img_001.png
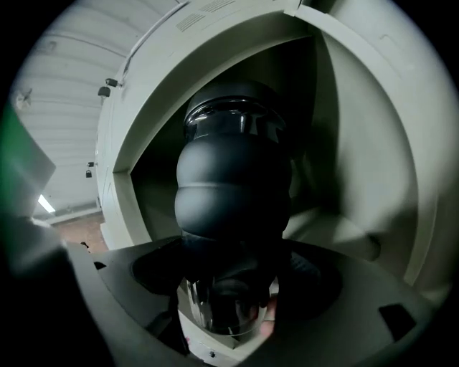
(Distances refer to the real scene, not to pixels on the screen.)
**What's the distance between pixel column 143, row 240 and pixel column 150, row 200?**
~6.0 cm

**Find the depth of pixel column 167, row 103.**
~7.1 cm

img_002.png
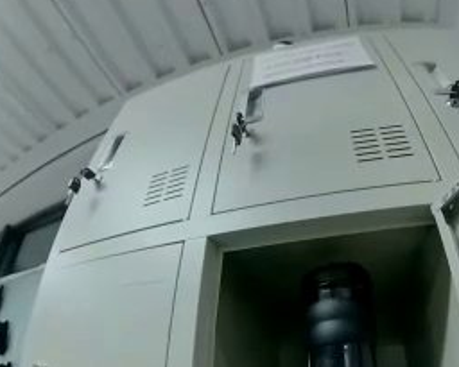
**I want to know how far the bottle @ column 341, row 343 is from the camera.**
~23.5 cm

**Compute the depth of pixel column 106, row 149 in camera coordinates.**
~60.9 cm

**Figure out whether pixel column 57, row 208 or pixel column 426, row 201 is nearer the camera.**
pixel column 426, row 201

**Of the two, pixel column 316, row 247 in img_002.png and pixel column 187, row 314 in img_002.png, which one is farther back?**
pixel column 316, row 247 in img_002.png

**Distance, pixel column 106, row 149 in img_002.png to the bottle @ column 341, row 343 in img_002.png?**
~58.7 cm

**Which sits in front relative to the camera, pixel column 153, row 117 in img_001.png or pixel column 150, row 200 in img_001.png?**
pixel column 153, row 117 in img_001.png

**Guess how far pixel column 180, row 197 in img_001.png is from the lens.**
~8.6 cm

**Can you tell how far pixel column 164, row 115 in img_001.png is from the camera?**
~8.0 cm

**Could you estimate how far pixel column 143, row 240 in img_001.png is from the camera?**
~11.4 cm

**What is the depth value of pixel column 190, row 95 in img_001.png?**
~7.2 cm

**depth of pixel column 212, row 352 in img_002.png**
~23.9 cm

